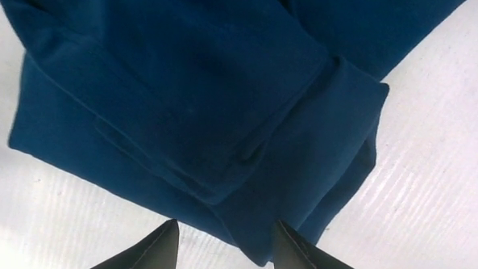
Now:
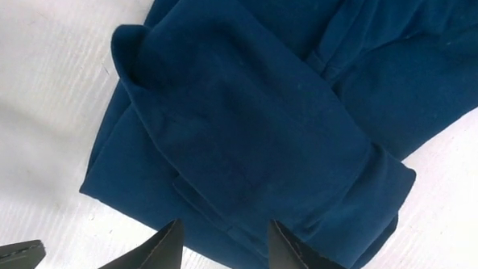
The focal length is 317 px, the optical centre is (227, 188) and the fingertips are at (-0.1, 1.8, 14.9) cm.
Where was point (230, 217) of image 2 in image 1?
[155, 156]
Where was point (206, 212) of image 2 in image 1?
[136, 156]
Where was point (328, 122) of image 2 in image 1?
[263, 27]
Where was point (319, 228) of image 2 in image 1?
[262, 157]
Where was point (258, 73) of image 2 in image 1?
out of view
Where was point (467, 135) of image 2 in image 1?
[469, 42]
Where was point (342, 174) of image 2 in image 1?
[281, 88]
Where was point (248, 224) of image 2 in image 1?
[176, 161]
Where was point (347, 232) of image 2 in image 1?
[300, 162]
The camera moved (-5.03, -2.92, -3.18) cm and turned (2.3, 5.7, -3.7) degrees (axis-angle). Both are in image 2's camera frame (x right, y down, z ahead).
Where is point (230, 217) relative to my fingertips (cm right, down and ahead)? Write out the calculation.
Match in image 1: (155, 156)
Lens distortion: small
Without the rotation = (155, 156) rotated by (-2.3, -5.7, 3.7) degrees = (123, 162)
Disparity in x = 123 − 230 = -107 px
Pixels from centre = 123 − 227 = -104 px
Depth = (focal length × move right − pixels from centre × move ahead) / disparity = (317 × (-5.03) − (-104) × (-3.18)) / (-107) = (-1594.51 − 330.72) / (-107) = -1925.23 / (-107) = 18.0 cm
Right of the camera = (x − centre x) × depth / focal length = (230 − 227) × 18.0 / 317 = 0.2 cm
Down from the camera = (y − centre y) × depth / focal length = (217 − 188) × 18.0 / 317 = 1.6 cm
Offset = (right, down, depth) − fingertips = (0.2, 1.6, 18.0) − (-0.1, 1.8, 14.9) = (0.3, -0.2, 3.1) cm
Would closing now pinch that exact spot? no
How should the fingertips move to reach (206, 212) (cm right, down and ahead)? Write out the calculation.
Match in image 1: (136, 156)
Lens distortion: small
Without the rotation = (136, 156) rotated by (-2.3, -5.7, 3.7) degrees = (103, 161)
Disparity in x = 103 − 206 = -103 px
Pixels from centre = 103 − 227 = -124 px
Depth = (focal length × move right − pixels from centre × move ahead) / disparity = (317 × (-5.03) − (-124) × (-3.18)) / (-103) = (-1594.51 − 394.32) / (-103) = -1988.83 / (-103) = 19.3 cm
Right of the camera = (x − centre x) × depth / focal length = (206 − 227) × 19.3 / 317 = -1.3 cm
Down from the camera = (y − centre y) × depth / focal length = (212 − 188) × 19.3 / 317 = 1.5 cm
Offset = (right, down, depth) − fingertips = (-1.3, 1.5, 19.3) − (-0.1, 1.8, 14.9) = (-1.2, -0.3, 4.4) cm
Would closing now pinch that exact spot? no
